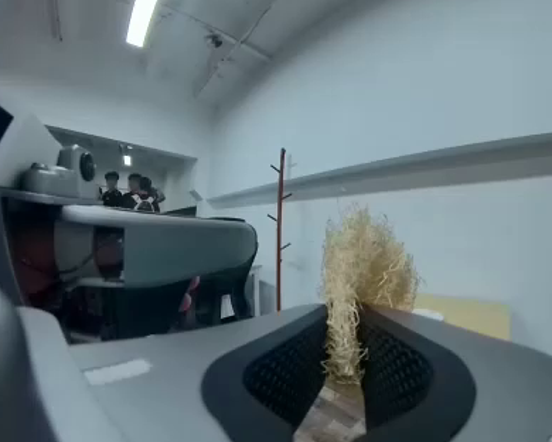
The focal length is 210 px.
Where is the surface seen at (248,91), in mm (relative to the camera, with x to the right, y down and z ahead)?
(-440, -1656, 2581)

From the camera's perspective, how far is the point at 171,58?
260.2cm

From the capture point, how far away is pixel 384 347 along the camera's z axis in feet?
0.243

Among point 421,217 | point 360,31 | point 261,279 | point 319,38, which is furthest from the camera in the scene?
point 261,279

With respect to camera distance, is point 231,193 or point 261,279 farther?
point 231,193

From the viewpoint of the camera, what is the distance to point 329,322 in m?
0.096

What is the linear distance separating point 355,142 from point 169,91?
3.406 meters

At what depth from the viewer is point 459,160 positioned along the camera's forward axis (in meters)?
0.757

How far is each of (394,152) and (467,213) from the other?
0.490m

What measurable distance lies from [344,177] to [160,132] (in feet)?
10.110

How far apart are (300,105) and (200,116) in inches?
98.51

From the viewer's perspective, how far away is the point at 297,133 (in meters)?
1.626

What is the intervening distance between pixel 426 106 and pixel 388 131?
242 mm

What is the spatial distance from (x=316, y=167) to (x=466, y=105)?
99.2 cm

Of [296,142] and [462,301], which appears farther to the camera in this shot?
[296,142]

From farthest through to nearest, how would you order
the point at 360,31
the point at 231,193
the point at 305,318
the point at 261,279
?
the point at 231,193, the point at 261,279, the point at 360,31, the point at 305,318

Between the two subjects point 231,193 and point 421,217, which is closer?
point 421,217

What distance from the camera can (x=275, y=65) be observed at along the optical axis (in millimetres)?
2099

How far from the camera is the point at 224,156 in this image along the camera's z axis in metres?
2.937

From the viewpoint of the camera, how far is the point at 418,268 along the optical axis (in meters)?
0.943

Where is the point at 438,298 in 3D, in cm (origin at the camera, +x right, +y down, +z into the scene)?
(74.9, 40.3, 80.8)

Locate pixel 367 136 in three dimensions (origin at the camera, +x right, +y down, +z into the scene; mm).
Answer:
(503, -487, 1081)

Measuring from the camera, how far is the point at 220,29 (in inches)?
74.90
